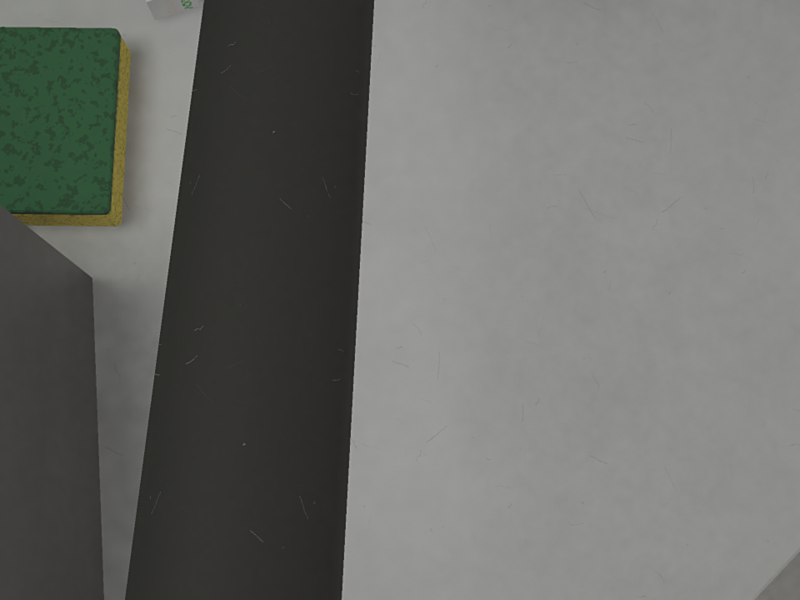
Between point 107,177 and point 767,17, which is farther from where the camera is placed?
point 767,17

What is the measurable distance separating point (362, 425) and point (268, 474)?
1.352ft

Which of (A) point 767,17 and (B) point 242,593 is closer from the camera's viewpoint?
(B) point 242,593

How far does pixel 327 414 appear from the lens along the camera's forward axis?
24.0 cm

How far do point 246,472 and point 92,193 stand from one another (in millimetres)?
434

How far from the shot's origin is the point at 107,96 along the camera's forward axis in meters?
0.638

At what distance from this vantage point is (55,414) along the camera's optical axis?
0.556m

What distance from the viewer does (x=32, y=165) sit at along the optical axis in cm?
63.0

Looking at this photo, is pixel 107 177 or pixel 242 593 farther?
pixel 107 177

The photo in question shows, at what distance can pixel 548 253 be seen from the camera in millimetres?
656

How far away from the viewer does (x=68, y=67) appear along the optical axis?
2.102ft

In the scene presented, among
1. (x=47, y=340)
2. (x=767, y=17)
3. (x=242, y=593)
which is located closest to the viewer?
(x=242, y=593)

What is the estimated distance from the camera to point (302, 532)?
0.226 metres

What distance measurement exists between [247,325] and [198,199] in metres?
0.035

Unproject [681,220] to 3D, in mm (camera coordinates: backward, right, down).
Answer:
(-660, 161, -46)

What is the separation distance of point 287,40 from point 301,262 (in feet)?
0.187

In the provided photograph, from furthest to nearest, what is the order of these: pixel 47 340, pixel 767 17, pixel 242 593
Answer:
pixel 767 17
pixel 47 340
pixel 242 593

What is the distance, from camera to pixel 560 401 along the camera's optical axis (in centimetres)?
64.1

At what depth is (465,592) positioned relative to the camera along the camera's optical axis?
2.039 feet

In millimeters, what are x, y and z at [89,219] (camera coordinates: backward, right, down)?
(-640, -172, -45)

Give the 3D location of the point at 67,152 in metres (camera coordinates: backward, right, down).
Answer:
(-0.632, -0.182, -0.081)

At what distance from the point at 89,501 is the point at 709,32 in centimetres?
44.2

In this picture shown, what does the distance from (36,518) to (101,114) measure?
23.4cm
